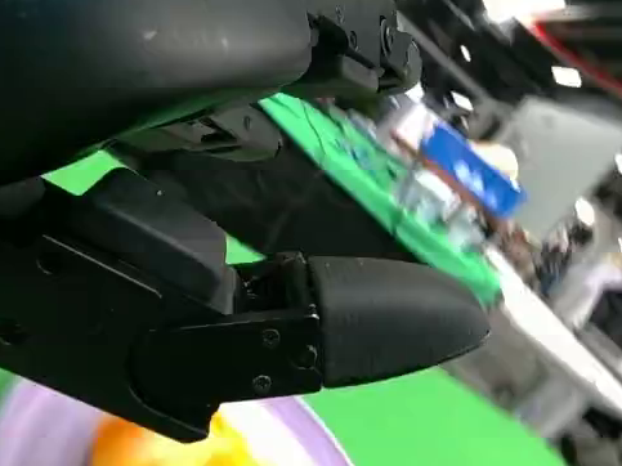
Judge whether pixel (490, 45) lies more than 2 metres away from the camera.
Yes.
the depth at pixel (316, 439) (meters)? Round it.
0.3 metres.
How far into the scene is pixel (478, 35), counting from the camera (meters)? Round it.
5.4 metres.
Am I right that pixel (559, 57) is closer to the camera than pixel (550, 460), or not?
No.
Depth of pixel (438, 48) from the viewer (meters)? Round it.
5.5 metres.
